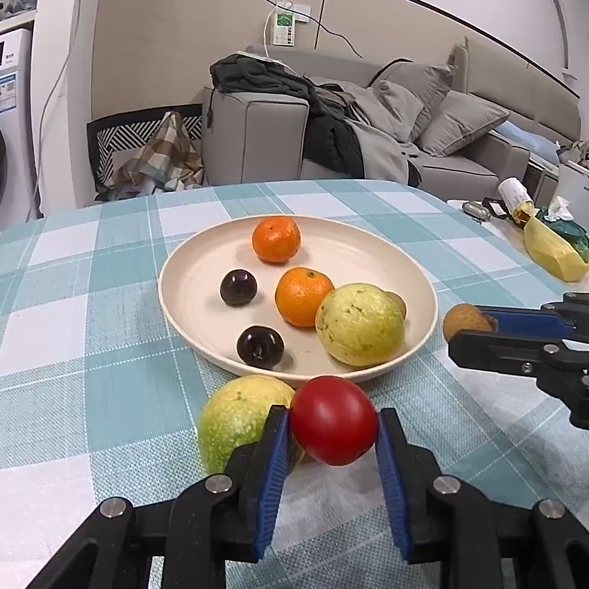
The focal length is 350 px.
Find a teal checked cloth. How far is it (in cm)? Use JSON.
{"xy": [49, 391], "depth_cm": 15.9}
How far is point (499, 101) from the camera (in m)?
1.763
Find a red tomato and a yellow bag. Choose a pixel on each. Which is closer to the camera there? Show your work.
Red tomato: pixel (331, 417), depth ≈ 10.7 cm
Yellow bag: pixel (548, 248), depth ≈ 58.6 cm
Depths: 10.7 < 58.6
Closer: red tomato
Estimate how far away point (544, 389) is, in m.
0.130
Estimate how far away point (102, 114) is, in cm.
108.7
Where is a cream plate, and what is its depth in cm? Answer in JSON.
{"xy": [340, 251], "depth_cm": 31.3}
